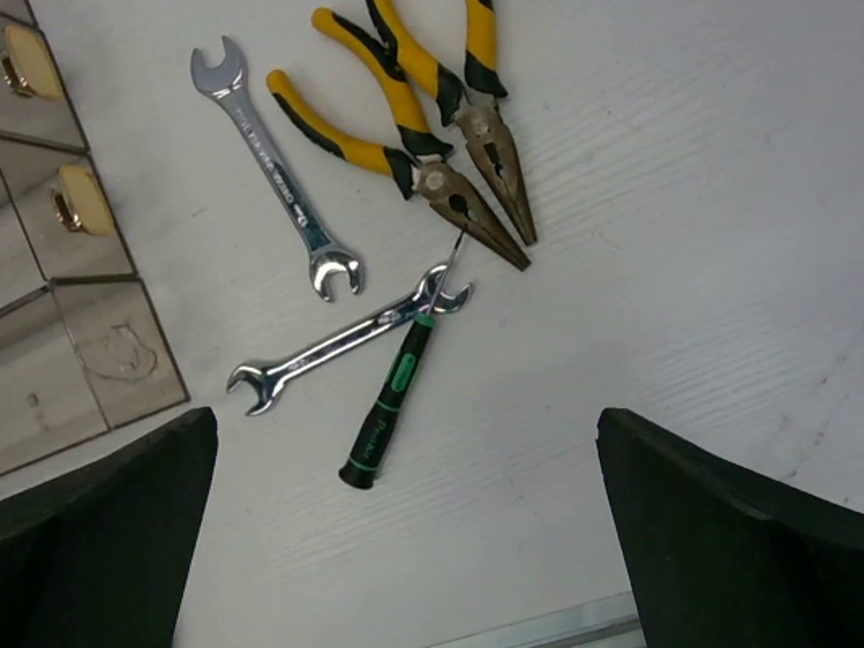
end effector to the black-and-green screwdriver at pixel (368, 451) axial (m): 0.09
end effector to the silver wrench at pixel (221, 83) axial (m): 0.24
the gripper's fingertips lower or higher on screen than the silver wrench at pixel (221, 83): lower
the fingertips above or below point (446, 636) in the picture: above
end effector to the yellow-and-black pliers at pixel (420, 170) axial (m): 0.18
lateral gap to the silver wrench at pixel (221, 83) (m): 0.10 left
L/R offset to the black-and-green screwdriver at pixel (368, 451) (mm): 19 left
